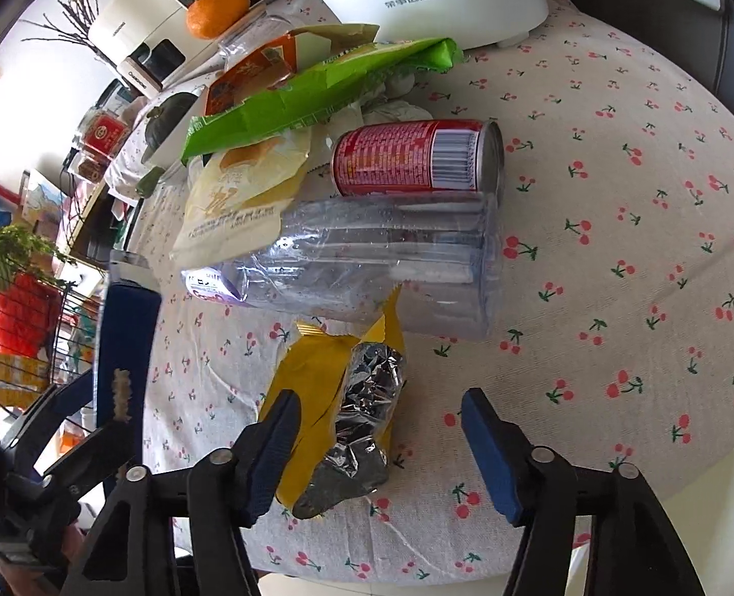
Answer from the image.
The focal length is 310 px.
Between the pale yellow bag near (242, 185) and the red can near (416, 158), the one closer to the camera is the red can.
Behind pixel (438, 403), at a greater camera distance, sits pixel (217, 271), by 0.026 meters.
The direct distance between the pale yellow bag near (242, 185) and the green bag near (304, 93) works out to 0.063 meters.
Judging by eye, the green bag near (304, 93) is 0.131 meters from the camera.
Of the two, pixel (230, 109) and pixel (112, 321), the farther is pixel (230, 109).
In terms of distance to the camera, between pixel (317, 444) and pixel (139, 332) the larger belongs to pixel (317, 444).
The red can near (416, 158) lies at a distance from pixel (438, 403) of about 0.115 meters.
Pixel (217, 271) lies at a distance from pixel (230, 109) of about 0.090 meters.
